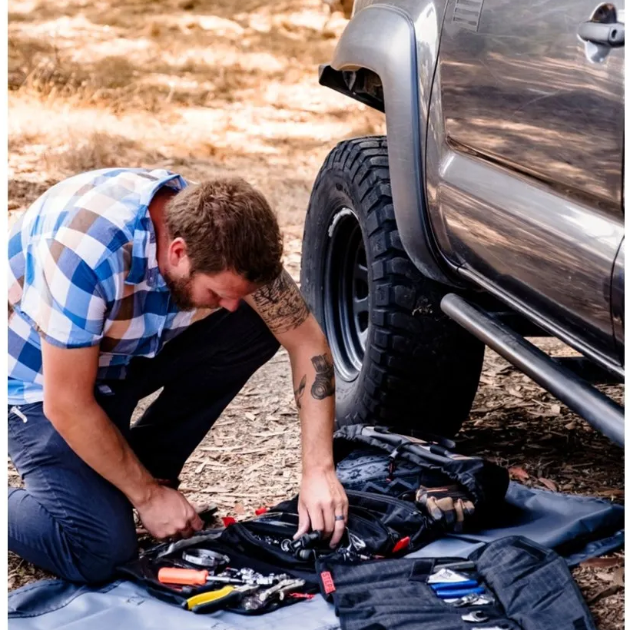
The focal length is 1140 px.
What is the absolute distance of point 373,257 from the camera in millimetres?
3801

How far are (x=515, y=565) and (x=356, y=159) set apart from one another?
65.9 inches

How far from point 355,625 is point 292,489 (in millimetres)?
1088

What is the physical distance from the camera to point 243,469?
3.96m

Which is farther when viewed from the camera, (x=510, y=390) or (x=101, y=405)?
(x=510, y=390)

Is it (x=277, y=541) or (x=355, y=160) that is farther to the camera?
(x=355, y=160)

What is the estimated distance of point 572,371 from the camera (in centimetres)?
300

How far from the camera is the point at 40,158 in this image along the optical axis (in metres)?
8.56

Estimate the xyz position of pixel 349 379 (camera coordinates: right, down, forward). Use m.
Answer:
(0.13, 0.24, 4.16)

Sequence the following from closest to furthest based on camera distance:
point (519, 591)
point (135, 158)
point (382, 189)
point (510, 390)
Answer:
point (519, 591), point (382, 189), point (510, 390), point (135, 158)

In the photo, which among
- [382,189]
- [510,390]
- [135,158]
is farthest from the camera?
[135,158]

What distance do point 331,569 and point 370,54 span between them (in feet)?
5.36

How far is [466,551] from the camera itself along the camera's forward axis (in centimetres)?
315

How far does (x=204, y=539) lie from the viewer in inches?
124

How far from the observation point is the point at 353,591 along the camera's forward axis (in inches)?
113

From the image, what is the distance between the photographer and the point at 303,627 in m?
2.77

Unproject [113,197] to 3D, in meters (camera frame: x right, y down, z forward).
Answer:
(-0.51, -0.30, 2.90)

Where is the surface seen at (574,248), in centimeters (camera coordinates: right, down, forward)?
(58, -15, 256)

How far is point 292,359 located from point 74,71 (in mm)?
8288

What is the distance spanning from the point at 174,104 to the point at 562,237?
8.25 m

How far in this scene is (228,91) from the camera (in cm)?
1108

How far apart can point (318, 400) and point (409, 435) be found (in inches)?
22.8

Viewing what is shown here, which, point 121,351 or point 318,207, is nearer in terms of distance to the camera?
point 121,351
